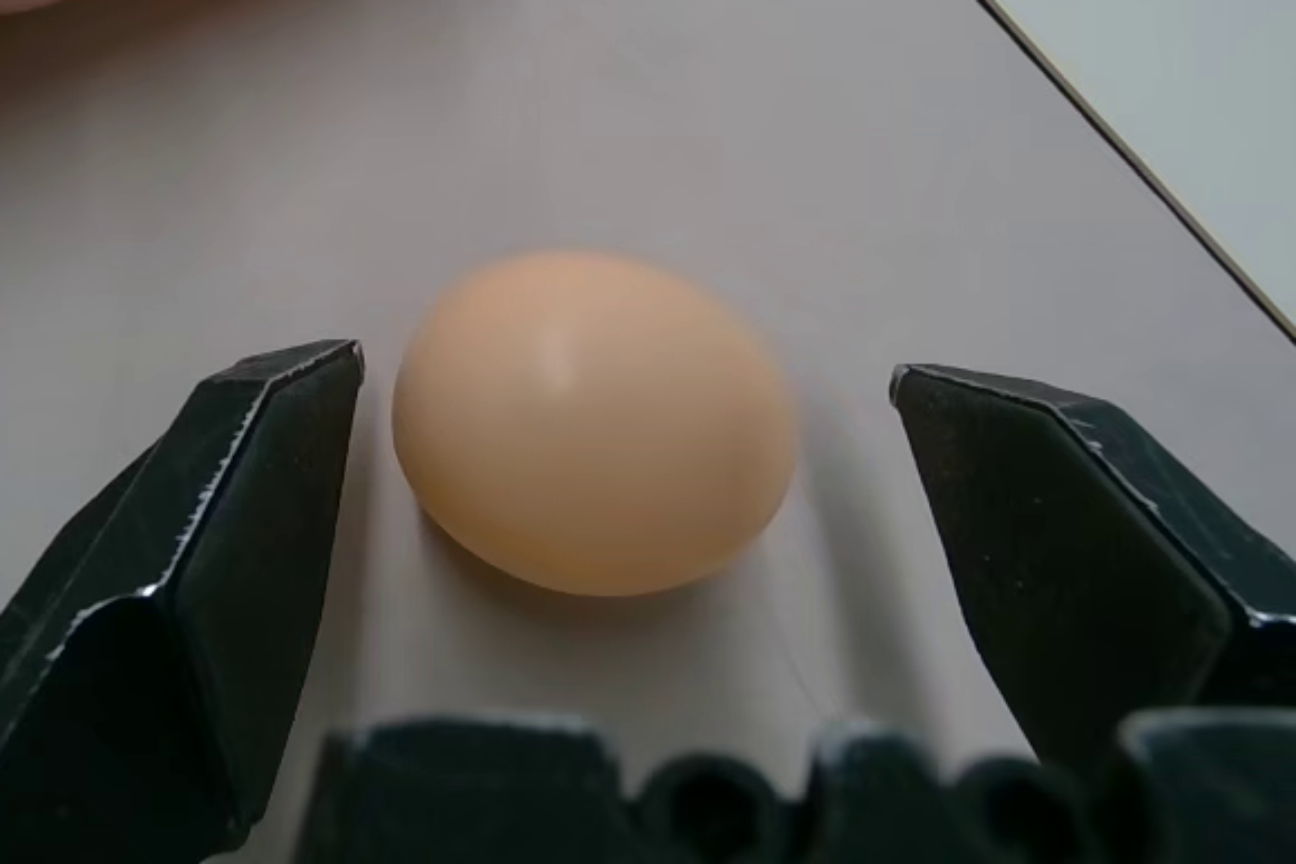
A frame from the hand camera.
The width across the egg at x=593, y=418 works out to 43 millimeters.
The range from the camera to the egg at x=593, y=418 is 86 millimeters.
